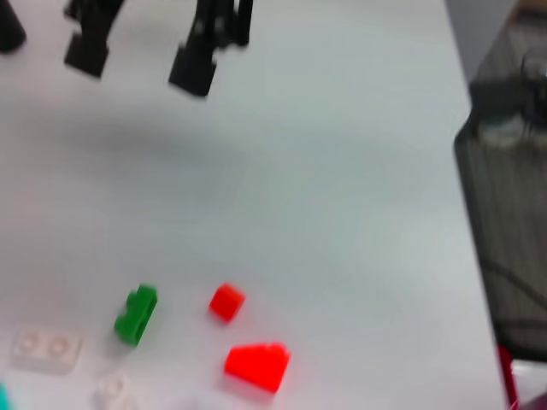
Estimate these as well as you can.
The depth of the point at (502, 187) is 1500mm.
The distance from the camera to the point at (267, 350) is 284mm.
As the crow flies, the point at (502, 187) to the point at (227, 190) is 1332mm.
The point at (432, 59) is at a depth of 494mm.
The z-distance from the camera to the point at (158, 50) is 449mm.
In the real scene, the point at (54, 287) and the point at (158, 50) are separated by 233mm, point to point.
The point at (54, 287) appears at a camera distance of 306mm.
